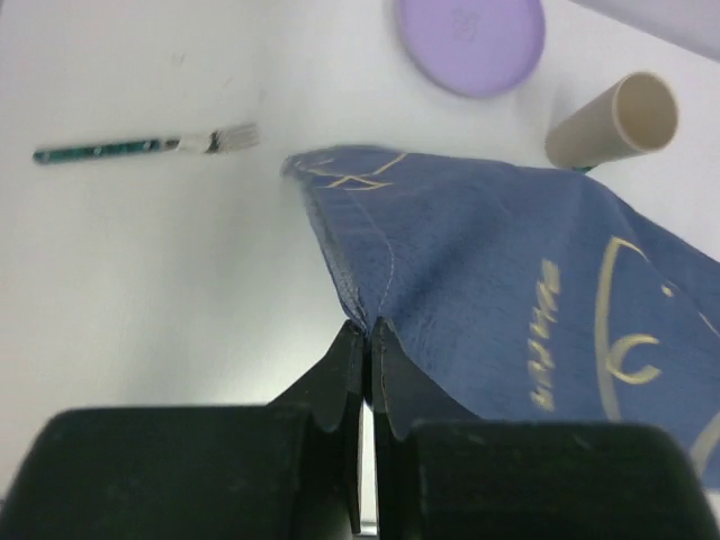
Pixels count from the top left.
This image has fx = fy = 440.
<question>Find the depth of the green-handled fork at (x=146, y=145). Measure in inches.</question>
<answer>~18.0 in</answer>
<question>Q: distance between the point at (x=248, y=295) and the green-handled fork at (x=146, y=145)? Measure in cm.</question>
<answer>~18.9 cm</answer>
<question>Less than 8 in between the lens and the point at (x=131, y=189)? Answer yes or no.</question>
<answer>No</answer>
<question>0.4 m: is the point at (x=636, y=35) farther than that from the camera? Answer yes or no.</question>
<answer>Yes</answer>
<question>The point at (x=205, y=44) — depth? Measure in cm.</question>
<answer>~47.9 cm</answer>
